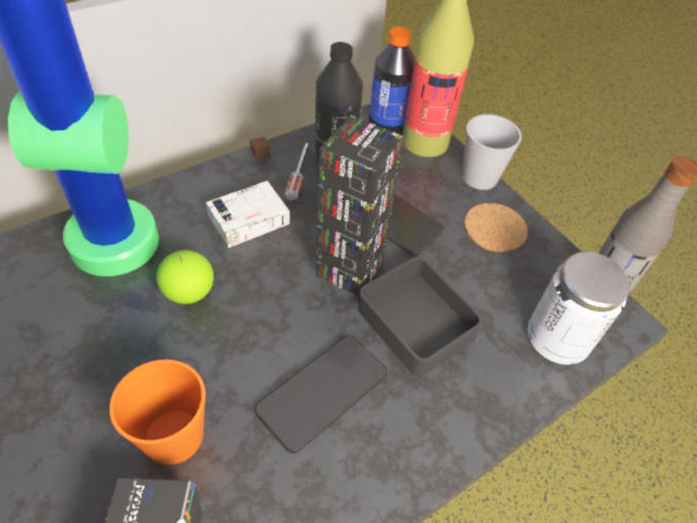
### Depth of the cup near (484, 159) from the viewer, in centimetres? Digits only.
83.6

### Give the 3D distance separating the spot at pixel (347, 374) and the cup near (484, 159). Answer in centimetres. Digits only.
37.2

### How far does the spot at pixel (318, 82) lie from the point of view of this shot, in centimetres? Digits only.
81.9

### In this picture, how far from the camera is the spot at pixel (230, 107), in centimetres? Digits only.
97.0

